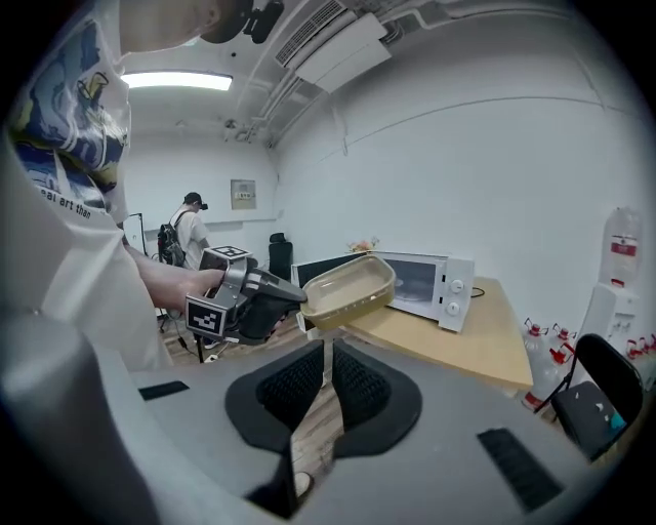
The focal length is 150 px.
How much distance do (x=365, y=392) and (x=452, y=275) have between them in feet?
1.610

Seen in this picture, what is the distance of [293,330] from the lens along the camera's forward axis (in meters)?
1.675

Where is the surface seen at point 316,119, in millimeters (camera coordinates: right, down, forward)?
(-179, -2074, 1798)

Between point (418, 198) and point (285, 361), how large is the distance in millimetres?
1455

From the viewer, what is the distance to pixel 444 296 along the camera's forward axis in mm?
428

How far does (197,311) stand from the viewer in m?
0.147

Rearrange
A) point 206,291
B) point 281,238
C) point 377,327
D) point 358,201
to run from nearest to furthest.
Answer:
point 206,291
point 377,327
point 358,201
point 281,238

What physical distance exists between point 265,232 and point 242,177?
1125 millimetres

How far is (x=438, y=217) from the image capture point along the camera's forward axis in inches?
42.01

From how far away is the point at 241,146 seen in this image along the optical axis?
229.5 centimetres

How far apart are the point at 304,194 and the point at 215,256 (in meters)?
2.322

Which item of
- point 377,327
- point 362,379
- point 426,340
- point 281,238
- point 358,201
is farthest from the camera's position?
point 281,238

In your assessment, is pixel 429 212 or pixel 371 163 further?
pixel 371 163

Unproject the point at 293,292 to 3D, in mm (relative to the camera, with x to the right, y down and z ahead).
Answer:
(-58, 52, 251)

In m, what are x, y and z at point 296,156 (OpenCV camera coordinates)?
(-0.530, -1.753, 2.280)

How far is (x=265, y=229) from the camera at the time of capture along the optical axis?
2.903 metres

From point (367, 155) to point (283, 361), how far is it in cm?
182.1

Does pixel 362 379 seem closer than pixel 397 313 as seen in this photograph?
Yes

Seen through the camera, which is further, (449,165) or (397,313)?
(449,165)

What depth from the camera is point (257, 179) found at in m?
2.634

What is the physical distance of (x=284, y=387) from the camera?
0.064 meters

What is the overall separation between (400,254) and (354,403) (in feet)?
1.854

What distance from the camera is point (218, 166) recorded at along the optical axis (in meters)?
2.120
